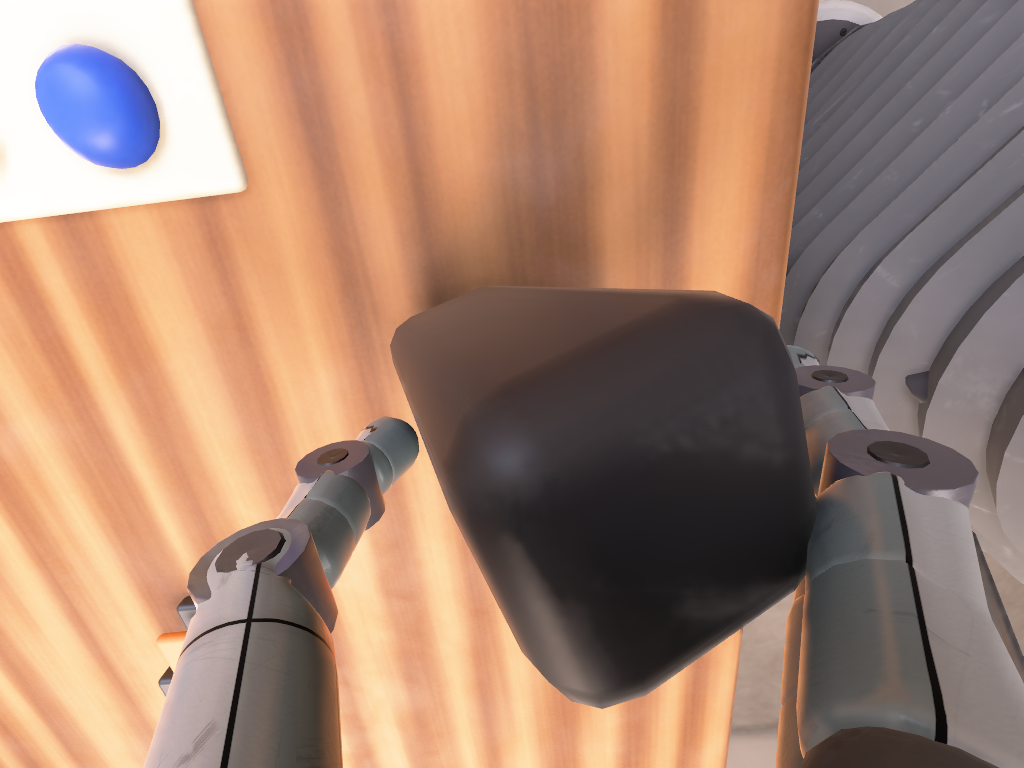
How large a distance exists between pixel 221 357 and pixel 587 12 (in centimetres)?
19.3

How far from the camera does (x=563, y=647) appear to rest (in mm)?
55

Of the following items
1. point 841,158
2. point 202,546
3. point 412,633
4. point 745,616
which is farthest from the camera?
point 841,158

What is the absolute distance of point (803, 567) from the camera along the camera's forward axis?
6.5 cm

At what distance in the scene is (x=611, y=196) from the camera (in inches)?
6.44

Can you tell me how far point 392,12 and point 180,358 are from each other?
0.16m

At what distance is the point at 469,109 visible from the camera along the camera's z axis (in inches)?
6.02

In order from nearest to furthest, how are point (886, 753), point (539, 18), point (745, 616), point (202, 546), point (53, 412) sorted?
point (886, 753) < point (745, 616) < point (539, 18) < point (53, 412) < point (202, 546)

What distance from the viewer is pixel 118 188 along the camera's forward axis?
15.9 cm

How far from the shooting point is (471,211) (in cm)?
16.5

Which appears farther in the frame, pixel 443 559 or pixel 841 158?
pixel 841 158

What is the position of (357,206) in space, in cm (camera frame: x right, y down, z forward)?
(-5.9, -6.8, 16.5)

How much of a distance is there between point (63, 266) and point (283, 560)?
18.8 centimetres

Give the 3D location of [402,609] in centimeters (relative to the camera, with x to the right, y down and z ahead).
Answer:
(-6.2, 12.7, 24.3)

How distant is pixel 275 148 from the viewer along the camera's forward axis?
0.517 ft

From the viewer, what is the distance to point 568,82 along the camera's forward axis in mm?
150

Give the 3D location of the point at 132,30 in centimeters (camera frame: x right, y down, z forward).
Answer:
(-12.5, -11.6, 14.2)

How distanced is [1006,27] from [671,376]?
1.538 ft

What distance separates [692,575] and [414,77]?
0.560 ft

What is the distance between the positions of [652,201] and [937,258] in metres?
0.20

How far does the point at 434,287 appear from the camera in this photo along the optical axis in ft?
0.58

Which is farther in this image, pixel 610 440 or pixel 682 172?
pixel 682 172

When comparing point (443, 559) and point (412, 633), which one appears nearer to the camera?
point (443, 559)
